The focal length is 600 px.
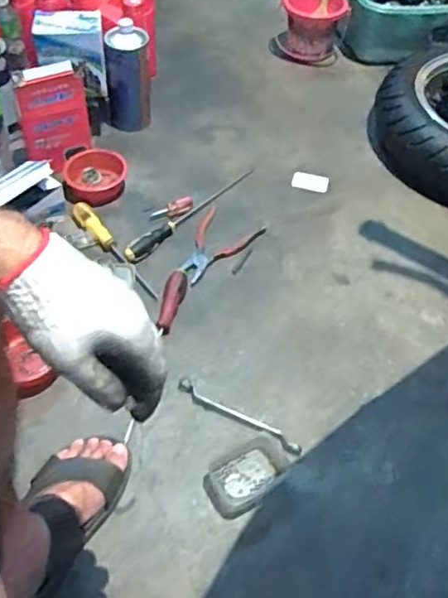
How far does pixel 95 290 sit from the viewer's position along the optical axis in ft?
1.35

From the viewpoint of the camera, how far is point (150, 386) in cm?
44.3

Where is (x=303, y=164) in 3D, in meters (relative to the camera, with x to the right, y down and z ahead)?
(0.168, -0.285, 1.272)

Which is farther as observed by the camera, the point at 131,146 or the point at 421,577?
the point at 131,146

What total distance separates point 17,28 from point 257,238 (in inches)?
29.24

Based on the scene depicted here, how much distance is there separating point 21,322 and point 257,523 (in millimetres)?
524

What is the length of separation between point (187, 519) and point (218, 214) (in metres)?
0.57

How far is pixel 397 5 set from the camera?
1.42m

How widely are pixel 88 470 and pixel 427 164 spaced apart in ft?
2.80

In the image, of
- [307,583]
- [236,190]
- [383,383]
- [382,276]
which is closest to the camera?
[307,583]

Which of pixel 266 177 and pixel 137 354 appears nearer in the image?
pixel 137 354

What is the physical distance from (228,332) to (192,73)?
774mm

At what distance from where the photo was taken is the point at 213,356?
3.132 ft

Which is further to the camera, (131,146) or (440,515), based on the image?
(131,146)

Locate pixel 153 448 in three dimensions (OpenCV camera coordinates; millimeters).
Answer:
(-99, 208, 855)

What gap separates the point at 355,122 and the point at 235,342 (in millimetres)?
641

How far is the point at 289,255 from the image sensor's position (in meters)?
1.10

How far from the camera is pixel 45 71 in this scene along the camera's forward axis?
103.1cm

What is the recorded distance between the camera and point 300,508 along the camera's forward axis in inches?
32.10

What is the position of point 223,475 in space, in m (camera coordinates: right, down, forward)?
(-0.002, 0.237, 0.835)

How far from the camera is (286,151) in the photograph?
4.258 feet

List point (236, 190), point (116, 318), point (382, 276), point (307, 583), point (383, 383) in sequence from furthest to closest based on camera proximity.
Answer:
point (236, 190) → point (382, 276) → point (383, 383) → point (307, 583) → point (116, 318)

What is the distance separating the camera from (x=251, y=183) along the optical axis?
1.22m
